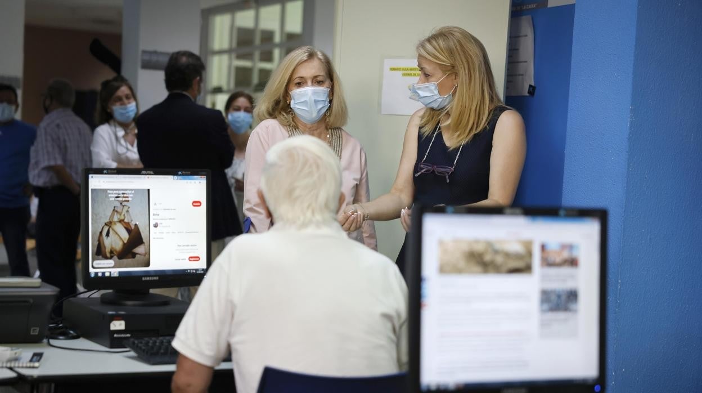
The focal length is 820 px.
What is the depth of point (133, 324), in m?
2.568
